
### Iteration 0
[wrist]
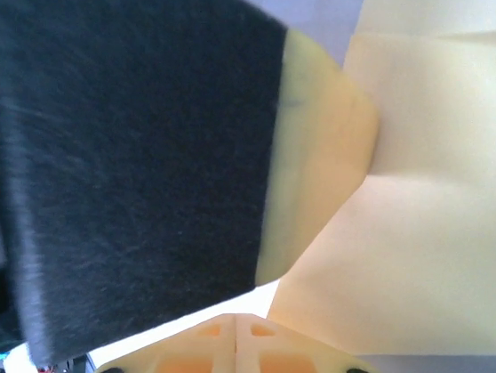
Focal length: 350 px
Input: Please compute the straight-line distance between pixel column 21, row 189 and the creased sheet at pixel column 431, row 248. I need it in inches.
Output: 2.8 in

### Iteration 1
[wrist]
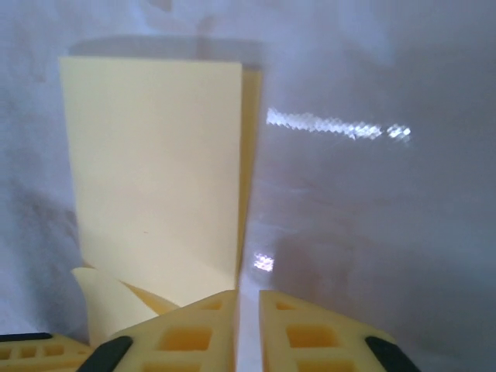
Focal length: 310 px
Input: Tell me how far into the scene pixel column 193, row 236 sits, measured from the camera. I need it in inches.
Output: 4.3 in
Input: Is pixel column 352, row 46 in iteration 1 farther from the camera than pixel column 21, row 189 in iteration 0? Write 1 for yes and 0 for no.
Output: 1
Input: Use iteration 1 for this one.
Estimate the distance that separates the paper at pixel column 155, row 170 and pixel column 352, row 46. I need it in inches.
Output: 3.0 in
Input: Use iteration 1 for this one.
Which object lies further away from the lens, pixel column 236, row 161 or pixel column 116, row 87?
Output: pixel column 116, row 87
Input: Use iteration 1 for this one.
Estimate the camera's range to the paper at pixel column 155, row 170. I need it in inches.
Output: 4.4 in
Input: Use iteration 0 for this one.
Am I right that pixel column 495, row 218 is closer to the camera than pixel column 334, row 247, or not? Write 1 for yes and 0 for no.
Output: 1
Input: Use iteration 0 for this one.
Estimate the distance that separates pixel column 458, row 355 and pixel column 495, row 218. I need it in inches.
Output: 1.1 in
